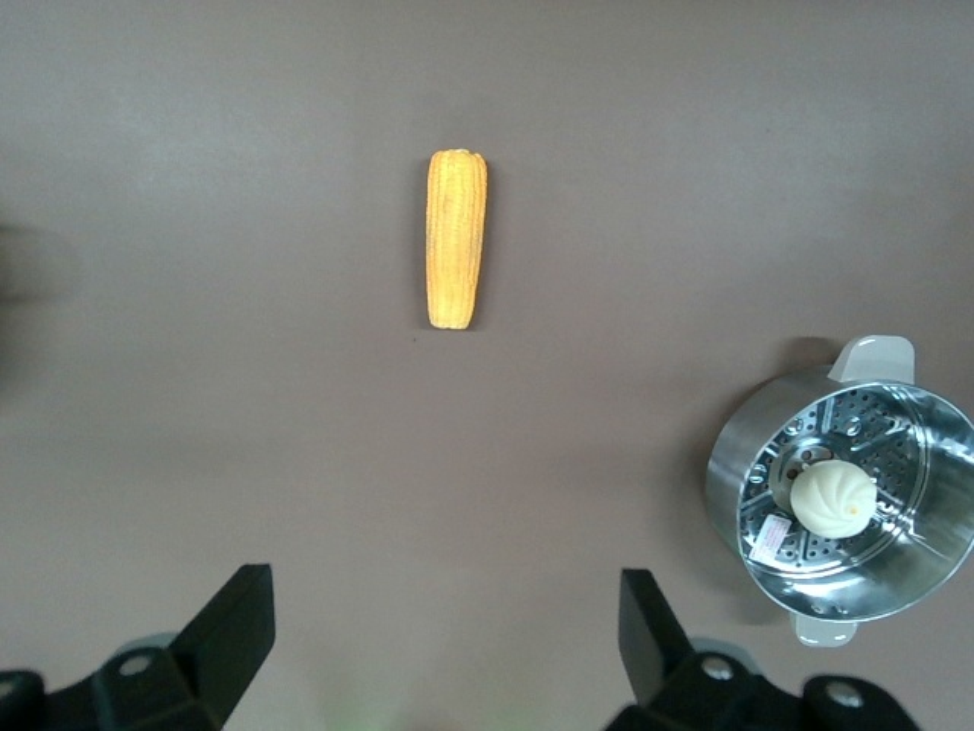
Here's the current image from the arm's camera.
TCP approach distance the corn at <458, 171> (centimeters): 35.0
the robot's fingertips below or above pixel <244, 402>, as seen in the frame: below
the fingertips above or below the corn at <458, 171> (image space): below
